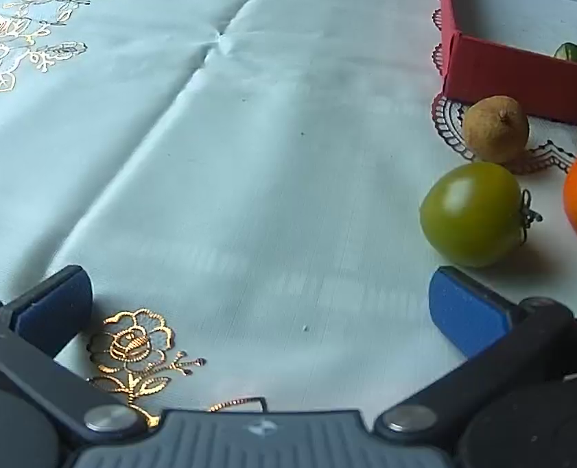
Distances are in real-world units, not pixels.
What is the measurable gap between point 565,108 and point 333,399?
0.579 feet

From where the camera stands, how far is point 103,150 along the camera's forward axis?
202 mm

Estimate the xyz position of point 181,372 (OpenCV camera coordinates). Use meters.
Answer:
(-0.029, 0.040, 0.139)

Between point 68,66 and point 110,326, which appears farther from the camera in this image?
point 68,66

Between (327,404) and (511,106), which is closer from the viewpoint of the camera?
(327,404)

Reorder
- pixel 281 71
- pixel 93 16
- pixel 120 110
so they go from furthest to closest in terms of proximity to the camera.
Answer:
pixel 93 16, pixel 281 71, pixel 120 110

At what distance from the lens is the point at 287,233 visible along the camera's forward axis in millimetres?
176

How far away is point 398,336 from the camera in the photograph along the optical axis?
0.150 meters

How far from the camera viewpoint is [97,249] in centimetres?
16.7

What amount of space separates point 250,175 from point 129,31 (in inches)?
5.80

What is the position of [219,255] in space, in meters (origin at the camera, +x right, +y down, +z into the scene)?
(-0.023, 0.007, 0.169)

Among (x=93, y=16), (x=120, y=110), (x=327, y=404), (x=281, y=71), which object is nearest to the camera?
(x=327, y=404)

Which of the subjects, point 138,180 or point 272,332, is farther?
point 138,180

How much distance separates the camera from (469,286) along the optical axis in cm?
12.5

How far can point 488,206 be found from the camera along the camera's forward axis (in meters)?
0.150

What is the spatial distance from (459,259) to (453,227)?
12 mm

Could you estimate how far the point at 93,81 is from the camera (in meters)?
0.237

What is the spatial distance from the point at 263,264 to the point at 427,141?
94mm

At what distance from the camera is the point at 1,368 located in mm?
74

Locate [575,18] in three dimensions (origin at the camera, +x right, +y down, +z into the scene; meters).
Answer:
(0.211, -0.146, 0.304)

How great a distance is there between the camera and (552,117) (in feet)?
0.727

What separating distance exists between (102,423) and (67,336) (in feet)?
0.218

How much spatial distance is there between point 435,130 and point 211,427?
0.600ft
